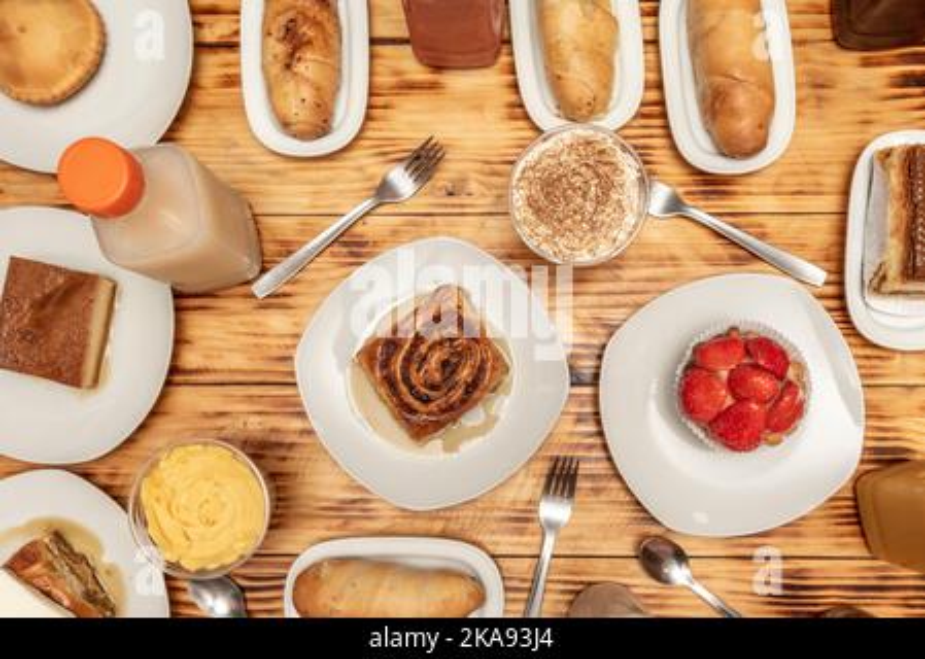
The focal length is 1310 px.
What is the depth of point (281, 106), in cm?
96.1
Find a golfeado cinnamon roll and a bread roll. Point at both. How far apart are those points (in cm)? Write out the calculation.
Golfeado cinnamon roll: pixel (433, 363), depth ≈ 94.4 cm
Bread roll: pixel (384, 592), depth ≈ 93.7 cm
Gap across the image ≈ 16.7 cm
Depth gap = 94.4 − 93.7 = 0.7 cm
Total distance = √(gap across the image² + depth gap²) = √(16.7² + 0.7²) = 16.7 cm
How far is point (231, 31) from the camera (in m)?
0.988
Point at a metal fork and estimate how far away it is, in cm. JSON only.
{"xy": [382, 194], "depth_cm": 97.8}
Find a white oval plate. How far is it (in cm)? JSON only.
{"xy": [359, 324], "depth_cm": 97.4}
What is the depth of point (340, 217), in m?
0.984
